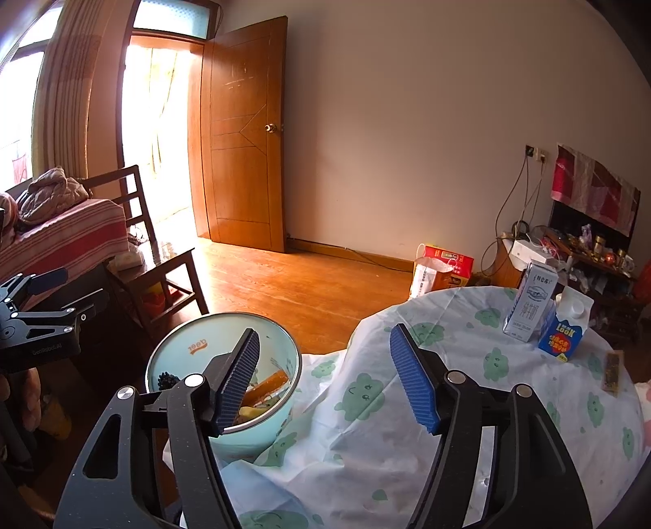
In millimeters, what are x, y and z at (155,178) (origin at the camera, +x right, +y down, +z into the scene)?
(-2266, -1209, 2713)

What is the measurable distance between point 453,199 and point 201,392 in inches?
67.50

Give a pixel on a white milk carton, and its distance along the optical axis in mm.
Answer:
(529, 305), 296 mm

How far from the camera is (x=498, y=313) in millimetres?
377

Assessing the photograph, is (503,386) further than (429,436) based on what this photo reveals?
Yes

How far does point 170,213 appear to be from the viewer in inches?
121.81

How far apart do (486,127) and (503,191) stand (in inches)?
16.74

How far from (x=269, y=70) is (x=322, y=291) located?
1.589m

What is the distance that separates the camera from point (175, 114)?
97.07 inches

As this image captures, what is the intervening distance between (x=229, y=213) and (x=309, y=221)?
70.8cm

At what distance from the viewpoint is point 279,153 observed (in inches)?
63.81

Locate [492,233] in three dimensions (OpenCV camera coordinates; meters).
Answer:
(1.164, -0.229, 1.416)

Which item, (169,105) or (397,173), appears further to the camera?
(169,105)

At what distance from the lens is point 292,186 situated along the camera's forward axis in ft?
5.997

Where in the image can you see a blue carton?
[564, 332]

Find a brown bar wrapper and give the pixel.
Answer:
(612,372)

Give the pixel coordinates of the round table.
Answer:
(522,414)

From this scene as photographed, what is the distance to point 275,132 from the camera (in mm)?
1556

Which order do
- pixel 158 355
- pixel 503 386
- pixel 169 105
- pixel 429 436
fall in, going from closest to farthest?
pixel 429 436
pixel 503 386
pixel 158 355
pixel 169 105

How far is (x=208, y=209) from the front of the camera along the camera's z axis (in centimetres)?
207.9

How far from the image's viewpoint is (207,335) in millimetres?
387

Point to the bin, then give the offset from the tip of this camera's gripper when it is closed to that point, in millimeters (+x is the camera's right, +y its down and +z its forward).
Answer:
[195, 338], offset (-213, 83, 243)
